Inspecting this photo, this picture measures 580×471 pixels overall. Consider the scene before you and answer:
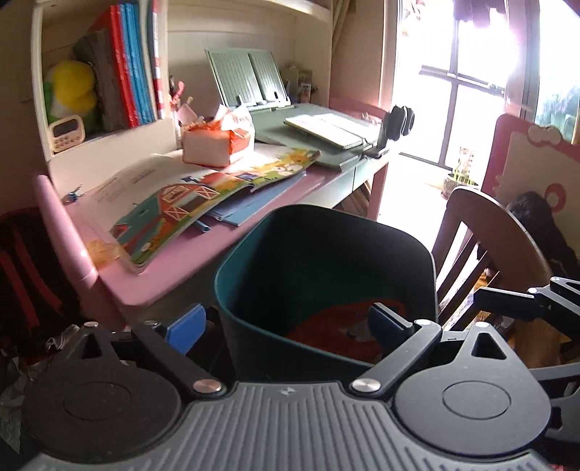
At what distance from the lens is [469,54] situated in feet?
5.222

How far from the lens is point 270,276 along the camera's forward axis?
39.7 cm

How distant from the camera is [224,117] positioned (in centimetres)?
42.2

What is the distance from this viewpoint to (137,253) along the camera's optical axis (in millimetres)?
271

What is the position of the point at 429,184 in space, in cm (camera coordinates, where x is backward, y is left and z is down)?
(-245.6, -146.2, -57.2)

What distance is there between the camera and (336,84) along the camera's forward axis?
1.064 meters

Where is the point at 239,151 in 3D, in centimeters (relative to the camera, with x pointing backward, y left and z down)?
(-43.9, 8.1, -15.1)

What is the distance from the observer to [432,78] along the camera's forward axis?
1948mm

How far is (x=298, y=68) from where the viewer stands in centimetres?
100.1

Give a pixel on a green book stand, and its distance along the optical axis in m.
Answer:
[250,78], 0.747 m

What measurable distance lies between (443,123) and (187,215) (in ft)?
8.869

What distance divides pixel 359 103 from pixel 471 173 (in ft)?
6.077

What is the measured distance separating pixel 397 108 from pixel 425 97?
2.233m

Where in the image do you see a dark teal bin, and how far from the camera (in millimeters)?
(326, 261), 412 millimeters

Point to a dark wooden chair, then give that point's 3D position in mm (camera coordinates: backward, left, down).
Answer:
(505, 241), at (-322, -343, 2)

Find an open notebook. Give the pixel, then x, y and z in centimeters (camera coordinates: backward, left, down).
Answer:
(326, 127), at (-62.3, -9.9, -28.0)

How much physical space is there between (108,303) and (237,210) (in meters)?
0.203

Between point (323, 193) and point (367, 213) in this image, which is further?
point (367, 213)

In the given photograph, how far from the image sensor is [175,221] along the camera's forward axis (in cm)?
29.7

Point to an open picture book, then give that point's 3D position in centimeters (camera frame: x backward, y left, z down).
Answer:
[203, 196], at (-32.9, 10.5, -5.7)

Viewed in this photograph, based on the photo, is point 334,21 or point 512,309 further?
point 334,21

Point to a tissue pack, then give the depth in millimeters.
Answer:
[214,145], 405 millimeters
